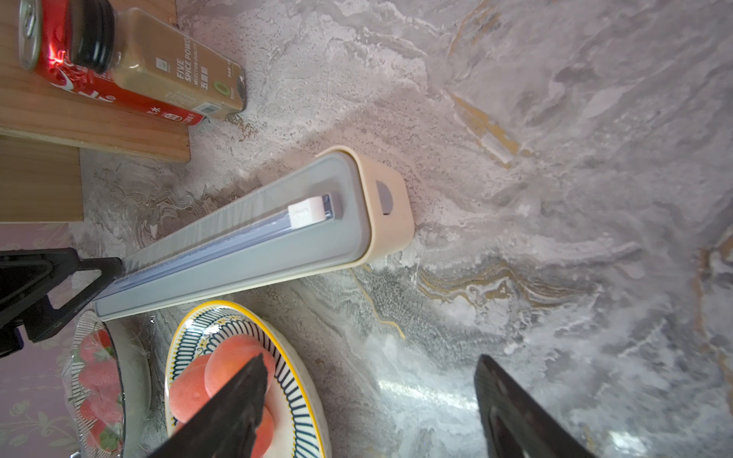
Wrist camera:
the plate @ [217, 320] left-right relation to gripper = left
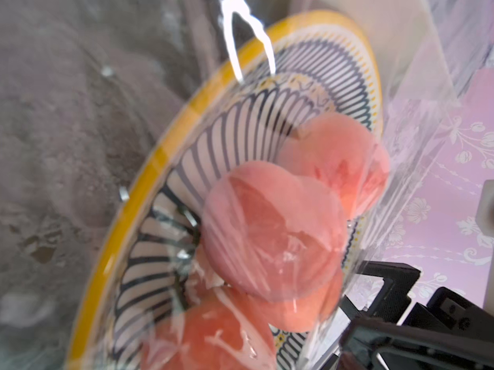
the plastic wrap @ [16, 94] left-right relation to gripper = left
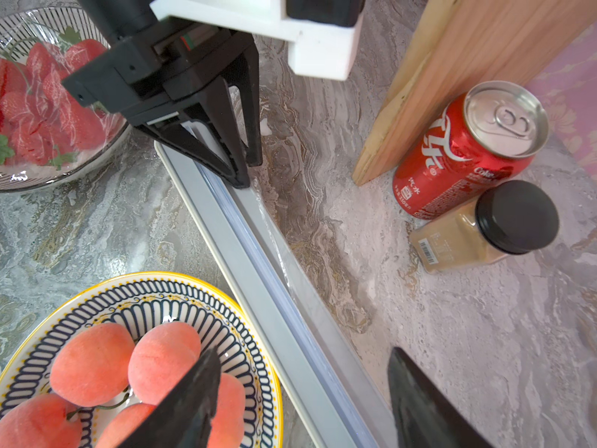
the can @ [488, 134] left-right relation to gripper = right
